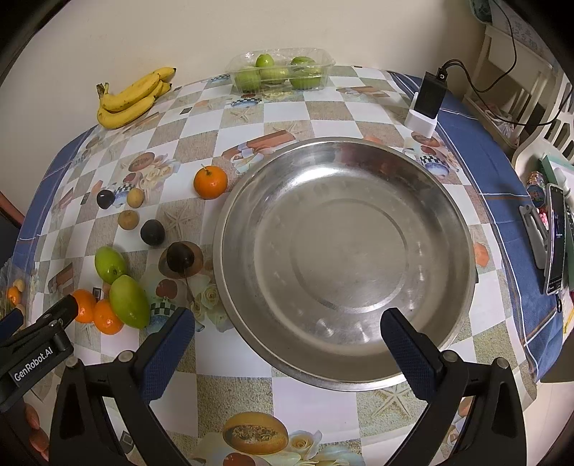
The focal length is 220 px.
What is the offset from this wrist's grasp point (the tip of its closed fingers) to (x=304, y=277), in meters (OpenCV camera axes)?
(0.014, -0.010, 0.059)

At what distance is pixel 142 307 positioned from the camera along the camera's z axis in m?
0.161

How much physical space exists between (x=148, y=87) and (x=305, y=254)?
489 mm

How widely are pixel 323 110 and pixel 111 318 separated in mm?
380

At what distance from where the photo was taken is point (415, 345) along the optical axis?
0.229ft

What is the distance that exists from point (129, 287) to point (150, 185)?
0.154 m

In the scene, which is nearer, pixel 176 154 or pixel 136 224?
pixel 136 224

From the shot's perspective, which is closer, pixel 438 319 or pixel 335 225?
pixel 438 319

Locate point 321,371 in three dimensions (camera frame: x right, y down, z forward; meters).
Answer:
(0.024, 0.086, 0.132)

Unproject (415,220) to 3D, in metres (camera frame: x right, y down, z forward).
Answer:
(0.136, -0.027, 0.201)

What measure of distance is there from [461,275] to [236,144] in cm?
29.6

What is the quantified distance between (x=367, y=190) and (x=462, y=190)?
150 millimetres

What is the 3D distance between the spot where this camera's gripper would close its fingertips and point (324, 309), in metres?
0.059

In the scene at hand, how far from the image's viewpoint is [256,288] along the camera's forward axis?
181mm

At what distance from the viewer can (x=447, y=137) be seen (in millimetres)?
263

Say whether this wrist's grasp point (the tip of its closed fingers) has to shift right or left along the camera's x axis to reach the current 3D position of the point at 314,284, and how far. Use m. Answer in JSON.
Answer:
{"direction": "right", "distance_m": 0.023}

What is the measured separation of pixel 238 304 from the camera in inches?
6.06

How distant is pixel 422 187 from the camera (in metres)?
0.196

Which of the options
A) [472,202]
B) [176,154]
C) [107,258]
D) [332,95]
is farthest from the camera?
[332,95]

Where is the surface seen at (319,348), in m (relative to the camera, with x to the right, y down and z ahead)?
(0.026, 0.081, 0.160)

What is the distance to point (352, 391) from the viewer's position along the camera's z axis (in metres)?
0.120

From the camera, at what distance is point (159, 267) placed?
0.201 meters

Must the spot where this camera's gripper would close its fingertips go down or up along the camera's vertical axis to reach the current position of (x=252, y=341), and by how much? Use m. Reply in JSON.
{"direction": "down", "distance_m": 0.028}

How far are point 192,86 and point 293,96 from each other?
26.3cm

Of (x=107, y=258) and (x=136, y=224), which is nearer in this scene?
(x=107, y=258)

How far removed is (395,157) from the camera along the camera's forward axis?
203 mm

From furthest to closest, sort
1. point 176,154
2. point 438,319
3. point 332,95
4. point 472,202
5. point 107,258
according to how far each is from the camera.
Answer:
point 332,95, point 176,154, point 472,202, point 107,258, point 438,319
